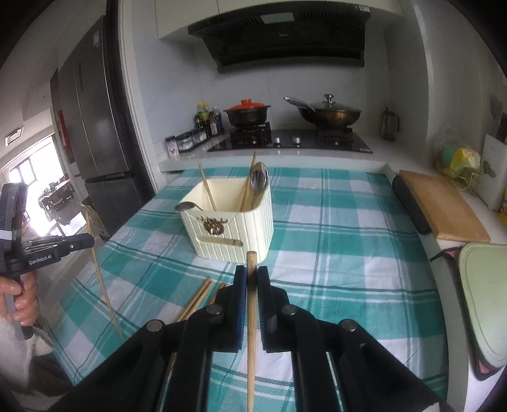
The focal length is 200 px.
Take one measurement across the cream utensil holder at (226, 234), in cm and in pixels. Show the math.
Physical size: about 18.0 cm
Edge pixels: (226, 178), (227, 261)
Size in pixels = sqrt((227 - 226)^2 + (261 - 178)^2) = 83 px
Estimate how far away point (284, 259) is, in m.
0.38
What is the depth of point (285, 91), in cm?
101.7
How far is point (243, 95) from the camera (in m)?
1.10
